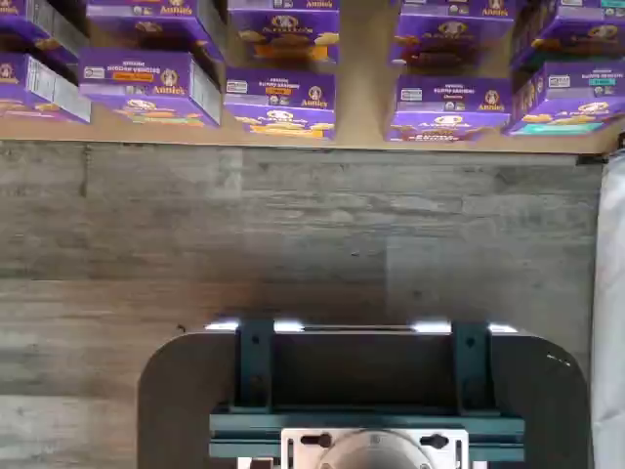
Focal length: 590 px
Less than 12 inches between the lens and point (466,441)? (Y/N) N
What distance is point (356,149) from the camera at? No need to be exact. The depth is 37 inches.
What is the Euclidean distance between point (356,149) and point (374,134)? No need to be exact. The distance is about 2 inches.
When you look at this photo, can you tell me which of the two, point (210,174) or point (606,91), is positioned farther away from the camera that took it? point (210,174)
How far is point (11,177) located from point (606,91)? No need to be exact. About 36 inches, straight-line.
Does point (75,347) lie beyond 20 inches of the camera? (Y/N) Y
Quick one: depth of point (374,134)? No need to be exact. 36 inches from the camera.
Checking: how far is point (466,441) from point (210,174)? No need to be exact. About 24 inches apart.
